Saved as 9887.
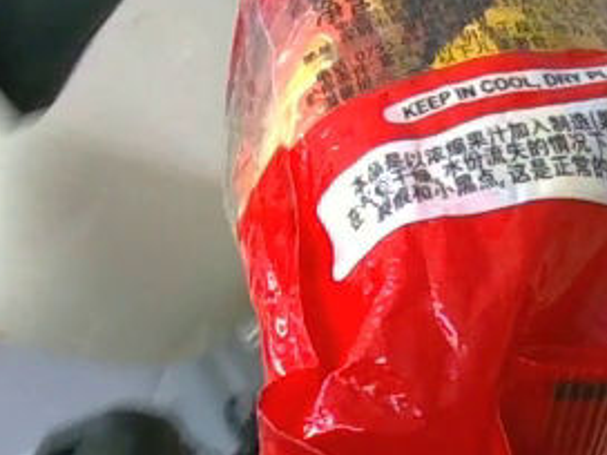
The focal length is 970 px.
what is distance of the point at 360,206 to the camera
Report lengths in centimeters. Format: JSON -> {"answer_cm": 9}
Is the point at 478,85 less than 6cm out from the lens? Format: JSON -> {"answer": false}
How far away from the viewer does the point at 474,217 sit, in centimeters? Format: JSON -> {"answer_cm": 9}
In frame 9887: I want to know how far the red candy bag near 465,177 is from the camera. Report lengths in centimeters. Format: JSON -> {"answer_cm": 9}
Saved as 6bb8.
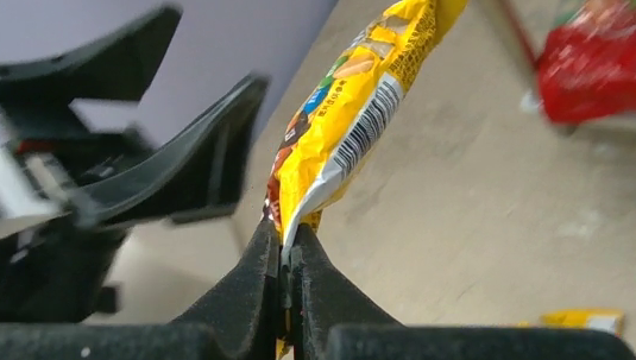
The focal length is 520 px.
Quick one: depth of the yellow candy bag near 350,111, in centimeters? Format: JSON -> {"answer_cm": 14}
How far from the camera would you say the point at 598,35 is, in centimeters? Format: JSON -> {"answer_cm": 43}
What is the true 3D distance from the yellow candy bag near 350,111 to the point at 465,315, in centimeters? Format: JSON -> {"answer_cm": 45}
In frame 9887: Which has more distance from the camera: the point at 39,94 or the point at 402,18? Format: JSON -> {"answer": "point at 39,94"}
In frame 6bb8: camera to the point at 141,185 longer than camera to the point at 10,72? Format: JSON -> {"answer": false}
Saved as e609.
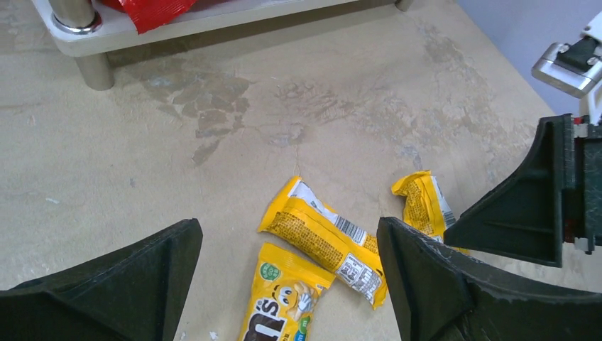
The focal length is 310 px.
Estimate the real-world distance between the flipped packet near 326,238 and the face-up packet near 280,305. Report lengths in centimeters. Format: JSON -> {"answer_cm": 7}
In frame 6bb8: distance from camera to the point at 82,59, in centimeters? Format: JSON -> {"answer_cm": 31}
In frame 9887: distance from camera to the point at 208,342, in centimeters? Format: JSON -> {"answer_cm": 65}
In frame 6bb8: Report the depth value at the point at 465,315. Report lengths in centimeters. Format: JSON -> {"answer_cm": 54}
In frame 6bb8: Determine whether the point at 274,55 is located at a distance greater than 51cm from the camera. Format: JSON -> {"answer": true}
